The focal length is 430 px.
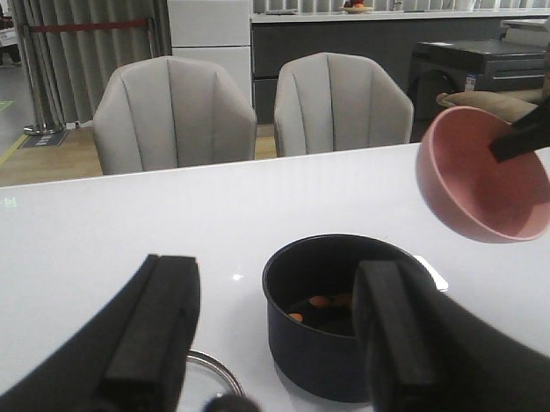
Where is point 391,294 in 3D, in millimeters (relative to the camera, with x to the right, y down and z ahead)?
(25, 19, 93)

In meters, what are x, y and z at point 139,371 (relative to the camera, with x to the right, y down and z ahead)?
(-0.022, 0.027, 0.072)

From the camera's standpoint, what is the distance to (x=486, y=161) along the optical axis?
0.432 m

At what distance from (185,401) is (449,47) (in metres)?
2.127

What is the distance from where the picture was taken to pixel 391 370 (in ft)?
0.259

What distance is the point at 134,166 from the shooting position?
4.240 feet

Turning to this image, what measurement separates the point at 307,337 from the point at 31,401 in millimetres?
334

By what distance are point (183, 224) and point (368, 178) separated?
0.390 meters

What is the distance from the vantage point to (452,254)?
62.9 cm

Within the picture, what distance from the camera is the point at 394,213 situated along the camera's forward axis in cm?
74.6

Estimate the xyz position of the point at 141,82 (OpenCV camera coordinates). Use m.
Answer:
(-0.398, -0.370, 1.279)

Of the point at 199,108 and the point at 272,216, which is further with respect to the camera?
the point at 199,108

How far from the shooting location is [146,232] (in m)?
0.695

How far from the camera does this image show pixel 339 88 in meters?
1.424

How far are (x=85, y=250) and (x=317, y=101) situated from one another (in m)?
0.958

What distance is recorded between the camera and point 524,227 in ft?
1.308

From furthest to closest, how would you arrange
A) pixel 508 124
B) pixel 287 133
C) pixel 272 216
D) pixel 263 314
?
pixel 287 133 > pixel 272 216 > pixel 263 314 > pixel 508 124

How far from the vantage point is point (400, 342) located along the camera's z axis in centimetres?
8.2

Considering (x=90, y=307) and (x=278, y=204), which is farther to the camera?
(x=278, y=204)

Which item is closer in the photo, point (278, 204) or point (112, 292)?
point (112, 292)

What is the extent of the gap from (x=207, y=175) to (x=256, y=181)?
10.8 centimetres

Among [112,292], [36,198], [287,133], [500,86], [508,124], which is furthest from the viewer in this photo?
[500,86]

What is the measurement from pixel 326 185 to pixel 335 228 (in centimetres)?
16.7
